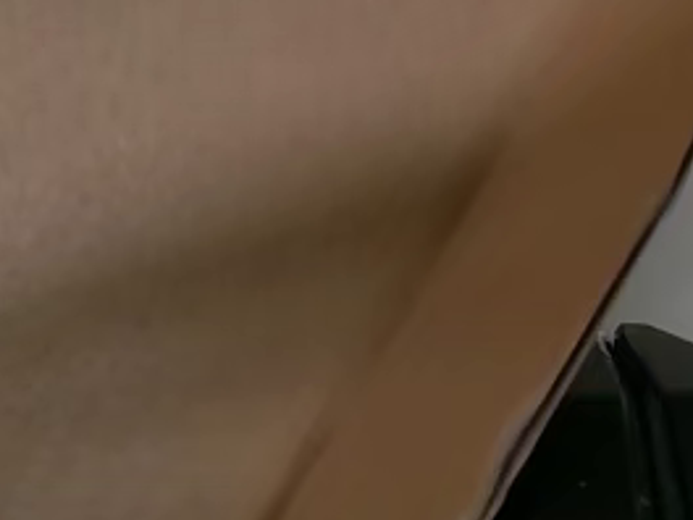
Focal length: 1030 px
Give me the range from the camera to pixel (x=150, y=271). Estimated at 9.8 centimetres.
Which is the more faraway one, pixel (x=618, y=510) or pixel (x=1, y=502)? pixel (x=1, y=502)
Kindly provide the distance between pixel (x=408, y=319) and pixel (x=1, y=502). My estimate is 4.0 centimetres.
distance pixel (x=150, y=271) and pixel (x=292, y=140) ~1.7 centimetres
